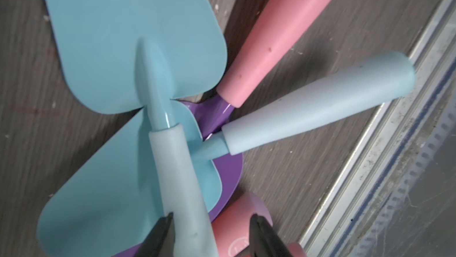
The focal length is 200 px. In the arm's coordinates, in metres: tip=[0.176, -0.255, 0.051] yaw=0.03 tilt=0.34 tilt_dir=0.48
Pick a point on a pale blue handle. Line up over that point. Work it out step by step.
Pale blue handle: pixel (189, 207)
Spot straight below the gripper: (208, 228)
Offset right in the picture ≈ -0.009 m
Offset up in the picture ≈ 0.015 m
Picture right, in the arm's axes = (cos(yaw), sin(yaw)) = (cos(0.03), sin(0.03)) = (1.000, 0.030)
Picture up, in the arm's axes = (-sin(yaw), cos(yaw)) = (-0.030, 1.000)
Move = offset right × picture right + offset up × picture up = -0.009 × (1.000, 0.030) + 0.015 × (-0.030, 1.000) = (-0.009, 0.015) m
New position = tip + move = (0.176, -0.255) + (-0.009, 0.015) = (0.167, -0.240) m
Length of the move = √((-0.009)² + 0.015²) = 0.017 m
Lined up before moving (within 0.02 m)? 0.017 < 0.02, so yes
